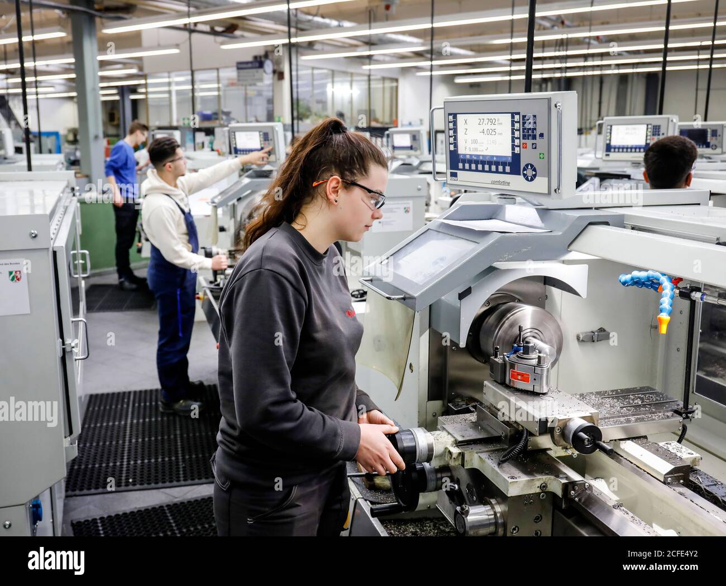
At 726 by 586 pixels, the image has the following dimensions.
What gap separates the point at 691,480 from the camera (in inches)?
60.6

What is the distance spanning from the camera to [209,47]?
10984mm

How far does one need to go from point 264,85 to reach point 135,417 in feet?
43.7

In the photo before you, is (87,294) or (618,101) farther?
(618,101)

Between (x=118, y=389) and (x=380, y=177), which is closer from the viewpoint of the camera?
(x=380, y=177)

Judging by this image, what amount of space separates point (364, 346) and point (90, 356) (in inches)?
149

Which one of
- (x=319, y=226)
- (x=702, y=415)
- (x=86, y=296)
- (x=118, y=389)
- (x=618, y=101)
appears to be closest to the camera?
(x=319, y=226)

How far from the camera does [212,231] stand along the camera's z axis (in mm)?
5059

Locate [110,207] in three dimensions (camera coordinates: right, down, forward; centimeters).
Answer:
(-296, -100, 766)

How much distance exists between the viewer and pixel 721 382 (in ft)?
7.82

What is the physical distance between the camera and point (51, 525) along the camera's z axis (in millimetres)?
2447

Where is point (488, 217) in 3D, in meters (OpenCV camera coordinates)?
(0.41, -0.25, 2.12)

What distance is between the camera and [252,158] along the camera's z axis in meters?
4.21

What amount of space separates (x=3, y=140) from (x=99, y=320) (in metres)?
2.51

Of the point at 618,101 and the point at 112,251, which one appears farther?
the point at 618,101

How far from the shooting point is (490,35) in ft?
35.4

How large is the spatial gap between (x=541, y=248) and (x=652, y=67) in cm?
1486

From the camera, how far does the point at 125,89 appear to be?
20.0 m

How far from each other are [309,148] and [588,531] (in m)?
1.04

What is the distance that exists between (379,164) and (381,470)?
65cm

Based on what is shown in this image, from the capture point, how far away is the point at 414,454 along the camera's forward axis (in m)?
1.56

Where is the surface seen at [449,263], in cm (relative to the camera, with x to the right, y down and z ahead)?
(24, -8, 179)

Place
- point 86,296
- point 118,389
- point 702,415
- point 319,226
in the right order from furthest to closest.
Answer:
point 86,296, point 118,389, point 702,415, point 319,226
